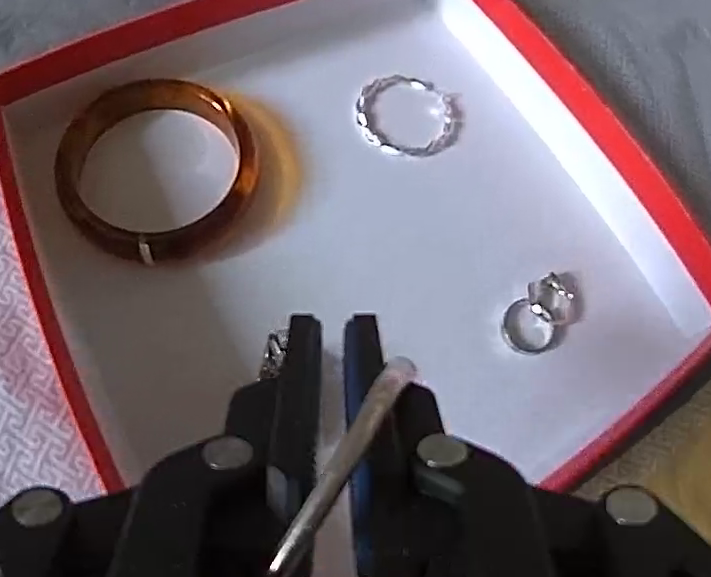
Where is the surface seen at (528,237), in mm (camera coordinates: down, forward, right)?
(-18, 230, 67)

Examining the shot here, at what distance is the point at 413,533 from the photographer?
7.5 centimetres

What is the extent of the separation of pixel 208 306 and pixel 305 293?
33 mm

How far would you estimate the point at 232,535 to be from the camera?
7.7 centimetres

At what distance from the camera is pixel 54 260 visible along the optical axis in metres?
0.194

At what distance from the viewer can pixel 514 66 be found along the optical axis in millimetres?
244

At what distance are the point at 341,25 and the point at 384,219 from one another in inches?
3.70

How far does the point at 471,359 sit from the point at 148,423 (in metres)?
0.109

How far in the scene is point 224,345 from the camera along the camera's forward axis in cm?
19.9

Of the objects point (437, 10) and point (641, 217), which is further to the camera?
point (437, 10)

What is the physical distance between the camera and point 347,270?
0.706 ft

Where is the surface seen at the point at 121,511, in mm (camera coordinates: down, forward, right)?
(33, 78, -32)

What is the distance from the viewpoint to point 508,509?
7.3cm

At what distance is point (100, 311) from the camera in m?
0.194

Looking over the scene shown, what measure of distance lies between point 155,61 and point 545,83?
158 mm

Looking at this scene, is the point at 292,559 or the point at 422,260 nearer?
the point at 292,559

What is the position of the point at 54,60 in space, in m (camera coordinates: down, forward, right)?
(-0.079, 0.192, -0.110)

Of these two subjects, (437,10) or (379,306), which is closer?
(379,306)

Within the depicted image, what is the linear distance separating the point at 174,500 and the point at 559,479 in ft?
0.447

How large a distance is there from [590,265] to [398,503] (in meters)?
0.176

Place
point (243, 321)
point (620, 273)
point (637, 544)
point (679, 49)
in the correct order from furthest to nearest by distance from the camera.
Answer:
point (679, 49) → point (620, 273) → point (243, 321) → point (637, 544)

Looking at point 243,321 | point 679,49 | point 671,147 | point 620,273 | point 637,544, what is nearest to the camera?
point 637,544

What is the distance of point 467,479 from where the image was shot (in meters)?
0.079
